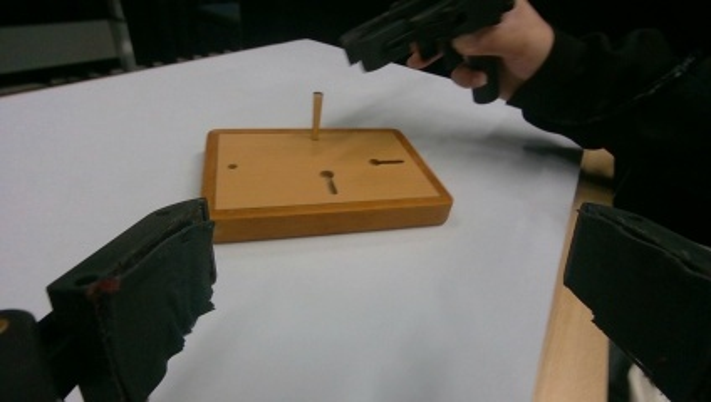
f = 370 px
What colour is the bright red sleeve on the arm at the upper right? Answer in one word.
Black
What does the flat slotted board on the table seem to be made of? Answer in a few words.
It looks like wood.
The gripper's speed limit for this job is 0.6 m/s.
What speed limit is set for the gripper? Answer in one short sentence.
The gripper's speed limit is 0.6 m/s.
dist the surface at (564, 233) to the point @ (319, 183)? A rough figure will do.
~191 millimeters.
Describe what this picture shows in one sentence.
A flat brown board with slots and an upright peg sits on a white tabletop, while a hand at the upper right holds a black gun-shaped object and dark gripper jaws frame the view.
